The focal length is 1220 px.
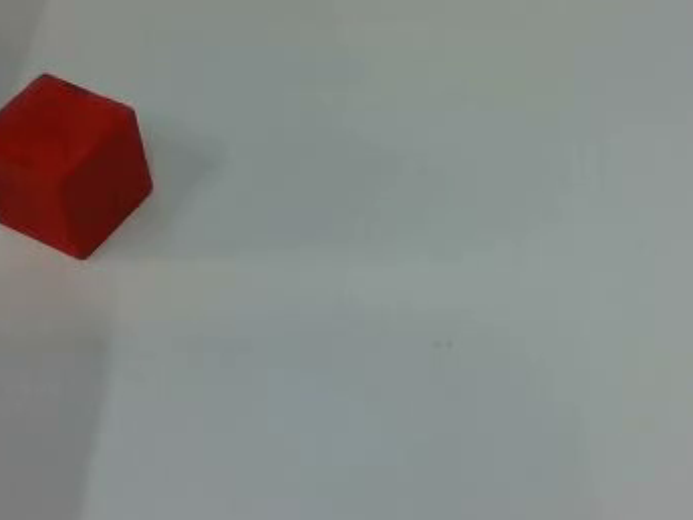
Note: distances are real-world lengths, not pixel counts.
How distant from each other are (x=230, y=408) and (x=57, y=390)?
0.228 ft

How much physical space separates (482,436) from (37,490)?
165 millimetres

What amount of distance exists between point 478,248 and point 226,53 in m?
0.181

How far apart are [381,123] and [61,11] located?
19.0 cm

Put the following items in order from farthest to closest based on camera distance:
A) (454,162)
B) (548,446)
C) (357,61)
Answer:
1. (357,61)
2. (454,162)
3. (548,446)

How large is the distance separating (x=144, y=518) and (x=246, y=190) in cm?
16.9

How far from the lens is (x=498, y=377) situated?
47.4cm

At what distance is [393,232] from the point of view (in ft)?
1.740

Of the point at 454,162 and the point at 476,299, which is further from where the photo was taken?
the point at 454,162

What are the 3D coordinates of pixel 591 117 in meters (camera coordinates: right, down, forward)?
(0.114, -0.066, 0.572)

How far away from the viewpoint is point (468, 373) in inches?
18.77

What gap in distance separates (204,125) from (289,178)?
5.6cm

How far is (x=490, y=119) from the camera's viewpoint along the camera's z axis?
0.576m

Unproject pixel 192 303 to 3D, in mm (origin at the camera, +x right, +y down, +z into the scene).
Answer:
(-64, 18, 510)

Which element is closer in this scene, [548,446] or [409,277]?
[548,446]

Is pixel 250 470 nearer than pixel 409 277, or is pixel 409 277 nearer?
pixel 250 470

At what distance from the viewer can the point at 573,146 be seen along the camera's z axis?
560 mm

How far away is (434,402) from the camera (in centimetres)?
46.9

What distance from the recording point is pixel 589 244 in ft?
1.703

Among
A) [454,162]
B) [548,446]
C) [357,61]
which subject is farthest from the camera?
[357,61]

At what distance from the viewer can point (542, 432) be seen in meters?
0.456

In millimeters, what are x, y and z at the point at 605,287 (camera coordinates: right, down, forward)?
(107, 11, 502)

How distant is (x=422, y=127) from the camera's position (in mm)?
574
